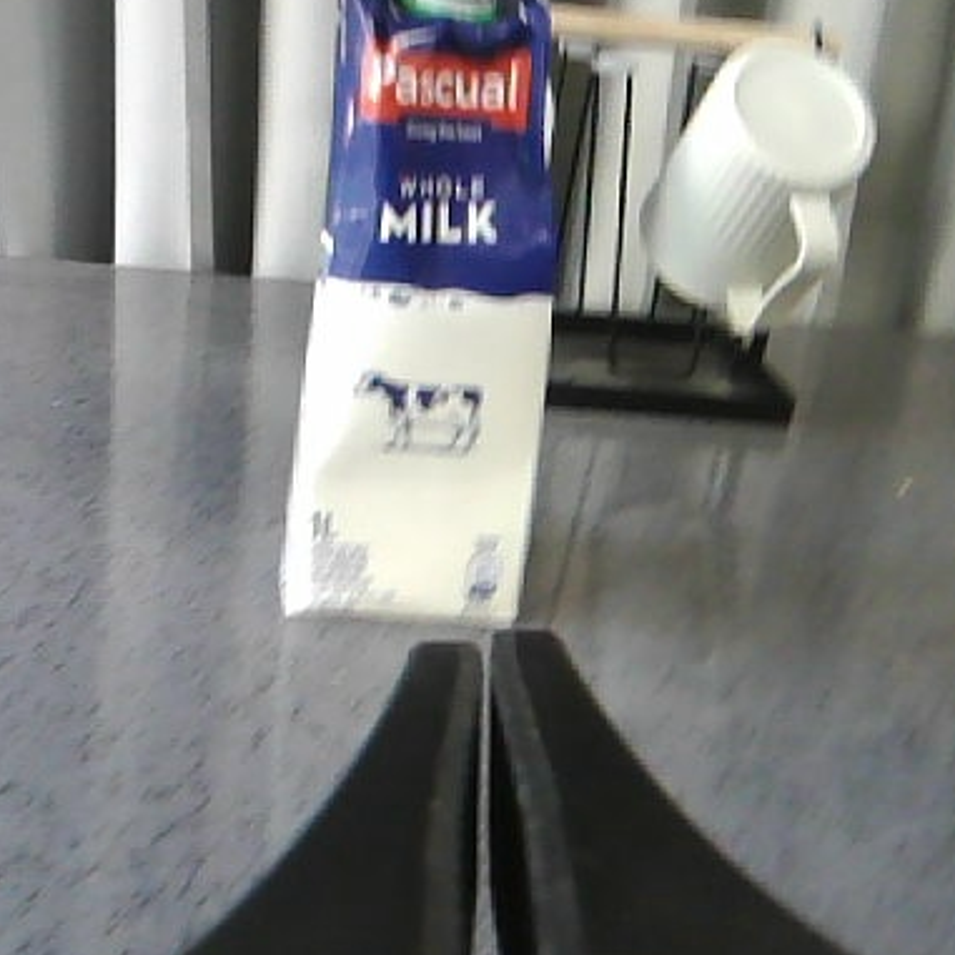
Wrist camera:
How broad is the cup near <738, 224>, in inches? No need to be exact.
The true width of the cup near <738, 224> is 3 in.
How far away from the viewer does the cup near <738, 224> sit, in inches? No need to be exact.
The depth of the cup near <738, 224> is 22 in.
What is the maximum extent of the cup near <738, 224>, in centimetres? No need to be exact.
The object referred to as the cup near <738, 224> is roughly 12 cm long.
